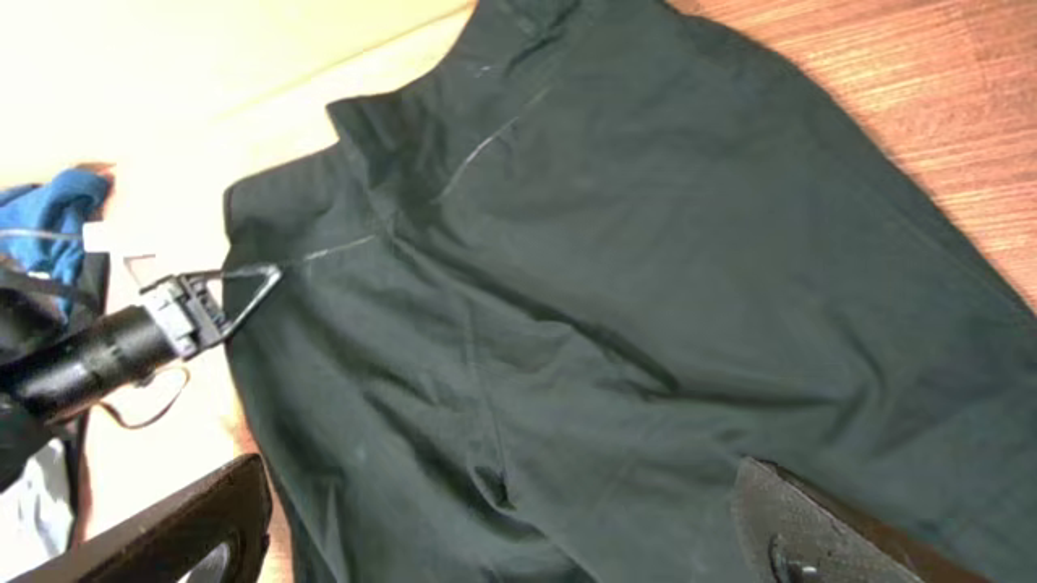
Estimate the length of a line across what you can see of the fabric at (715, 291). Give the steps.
Actual size ≈ 53.0 cm
Opposite edges: (274, 291), (1013, 291)
Size in the image = 1013 − 274 = 739 px
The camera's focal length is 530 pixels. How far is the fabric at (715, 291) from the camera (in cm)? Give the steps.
Depth = focal length × actual size ÷ size in the image = 530 × 53.0 ÷ 739 = 38.0 cm
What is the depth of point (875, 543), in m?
0.06
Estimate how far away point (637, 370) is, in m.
0.35
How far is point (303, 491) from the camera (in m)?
0.44
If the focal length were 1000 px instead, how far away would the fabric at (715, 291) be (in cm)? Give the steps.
Depth = focal length × actual size ÷ size in the image = 1000 × 53.0 ÷ 739 = 71.7 cm
